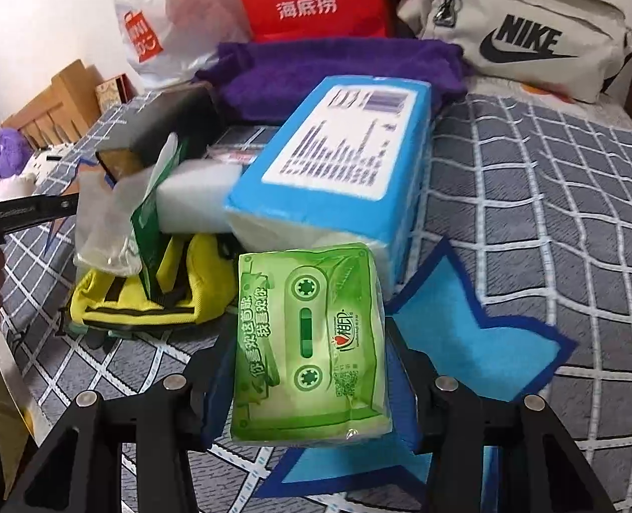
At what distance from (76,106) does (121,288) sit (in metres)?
0.980

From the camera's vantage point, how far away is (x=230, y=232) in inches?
7.54

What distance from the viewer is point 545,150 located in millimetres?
216

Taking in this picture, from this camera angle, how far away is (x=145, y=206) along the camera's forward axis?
0.470 ft

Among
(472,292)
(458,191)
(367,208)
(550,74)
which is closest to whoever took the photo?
(367,208)

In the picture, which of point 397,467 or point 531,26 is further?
point 531,26

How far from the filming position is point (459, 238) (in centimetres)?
18.0

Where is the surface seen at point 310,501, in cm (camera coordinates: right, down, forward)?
(-0.2, 11.0, 10.6)

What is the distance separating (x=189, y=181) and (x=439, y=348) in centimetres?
16.6

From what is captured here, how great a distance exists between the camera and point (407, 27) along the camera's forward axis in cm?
35.4

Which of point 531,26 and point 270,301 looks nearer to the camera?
point 270,301

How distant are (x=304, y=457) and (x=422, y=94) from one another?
0.231 metres

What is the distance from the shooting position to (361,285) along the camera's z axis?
0.372ft

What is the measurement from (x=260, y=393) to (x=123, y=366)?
133 millimetres

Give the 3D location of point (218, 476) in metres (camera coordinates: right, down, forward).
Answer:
(-0.048, 0.112, 0.121)

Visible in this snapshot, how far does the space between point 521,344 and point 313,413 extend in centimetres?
10.8

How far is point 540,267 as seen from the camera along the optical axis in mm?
143

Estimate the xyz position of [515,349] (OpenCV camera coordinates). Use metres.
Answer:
(0.099, 0.047, 0.124)

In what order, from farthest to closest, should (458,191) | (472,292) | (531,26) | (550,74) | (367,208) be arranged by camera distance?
(550,74), (531,26), (458,191), (472,292), (367,208)

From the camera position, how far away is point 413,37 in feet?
1.215

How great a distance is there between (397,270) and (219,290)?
0.312 ft

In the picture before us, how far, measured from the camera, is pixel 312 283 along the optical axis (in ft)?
0.371
